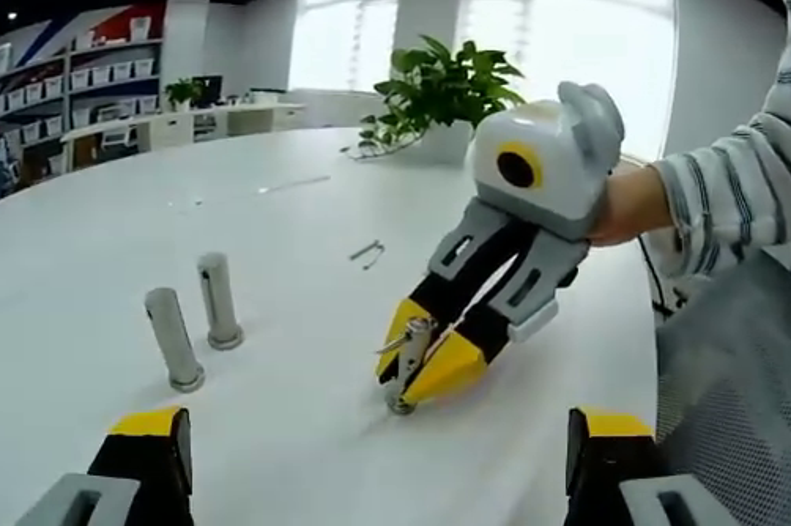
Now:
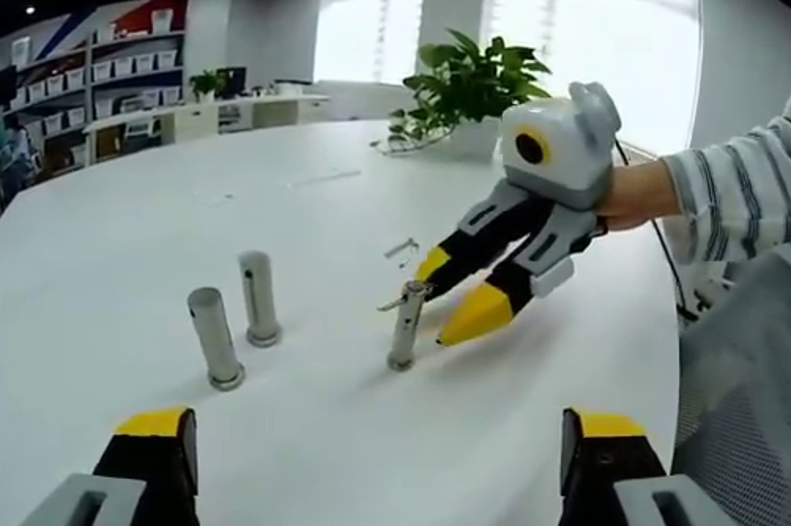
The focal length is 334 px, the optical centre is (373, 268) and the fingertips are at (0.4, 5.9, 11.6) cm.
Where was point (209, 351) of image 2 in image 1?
[169, 353]
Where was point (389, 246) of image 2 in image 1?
[355, 249]
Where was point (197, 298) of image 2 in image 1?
[154, 299]
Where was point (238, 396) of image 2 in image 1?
[201, 397]
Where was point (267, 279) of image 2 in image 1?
[224, 280]
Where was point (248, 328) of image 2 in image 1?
[208, 331]
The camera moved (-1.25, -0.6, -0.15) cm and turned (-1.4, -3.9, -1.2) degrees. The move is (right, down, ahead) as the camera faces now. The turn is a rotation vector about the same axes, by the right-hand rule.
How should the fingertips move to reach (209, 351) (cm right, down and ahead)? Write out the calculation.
In image 1: (169, 353)
Lens distortion: too large to triangulate
Estimated depth ≈ 17.1 cm
Right of the camera ≈ -9.4 cm
Down from the camera ≈ 4.8 cm
Offset = (right, down, depth) - fingertips = (-9.4, 4.8, 17.1) - (0.4, 5.9, 11.6) = (-9.8, -1.1, 5.5) cm
Would the fingertips close on that exact spot? no
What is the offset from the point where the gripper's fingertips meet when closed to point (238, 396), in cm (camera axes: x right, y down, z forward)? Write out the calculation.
In image 1: (201, 397)
Lens distortion: too large to triangulate
Estimated depth ≈ 18.2 cm
Right of the camera ≈ -8.3 cm
Down from the camera ≈ 7.8 cm
Offset = (right, down, depth) - fingertips = (-8.3, 7.8, 18.2) - (0.4, 5.9, 11.6) = (-8.7, 1.9, 6.6) cm
Would the fingertips close on that exact spot? no
